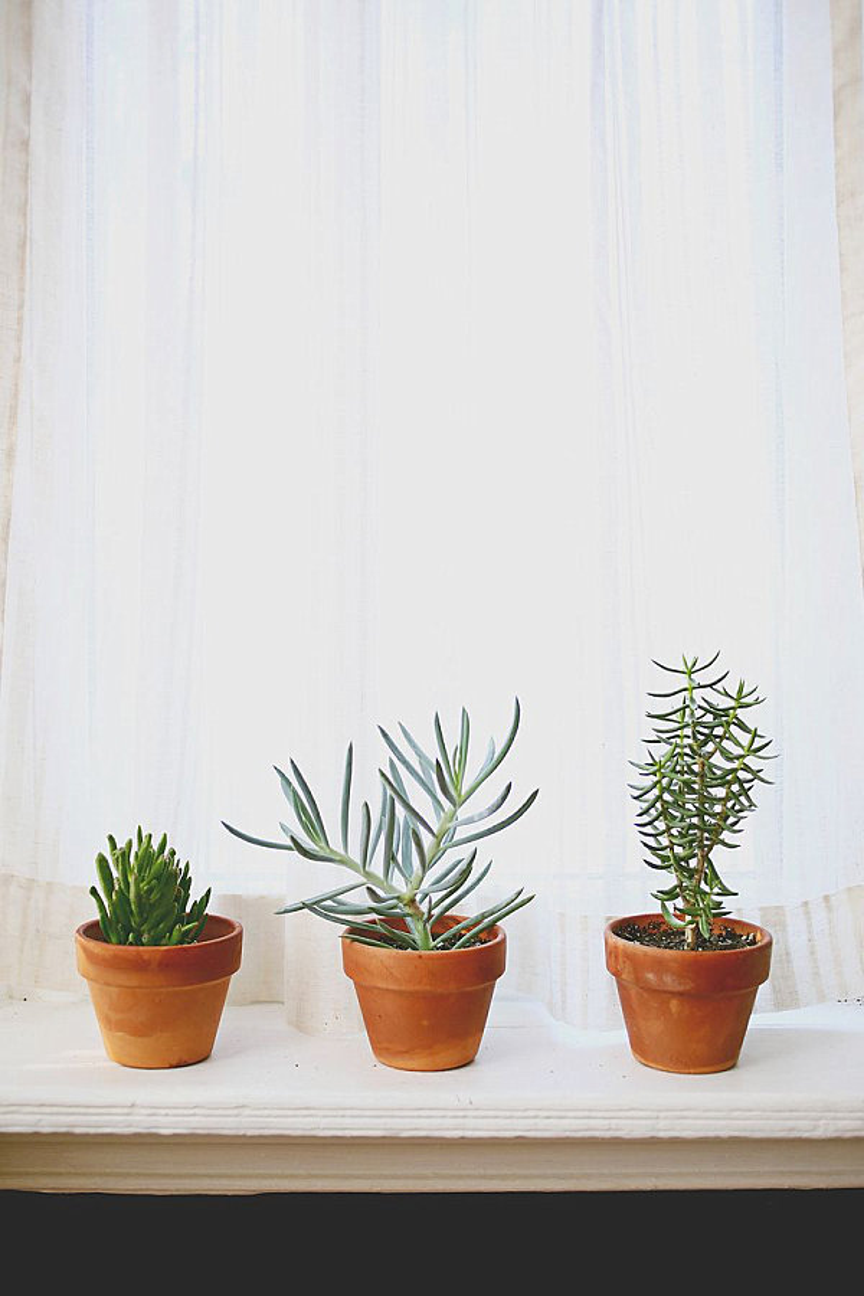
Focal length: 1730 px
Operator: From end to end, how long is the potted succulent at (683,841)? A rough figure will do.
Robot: Around 264 millimeters.
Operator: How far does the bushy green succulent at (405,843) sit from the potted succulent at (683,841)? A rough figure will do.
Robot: Around 177 millimeters.
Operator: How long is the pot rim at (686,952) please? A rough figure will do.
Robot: Around 108 millimeters.
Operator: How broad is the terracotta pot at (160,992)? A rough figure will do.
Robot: Around 95 millimeters.
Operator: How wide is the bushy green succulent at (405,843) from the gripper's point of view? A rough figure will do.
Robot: Around 191 millimeters.
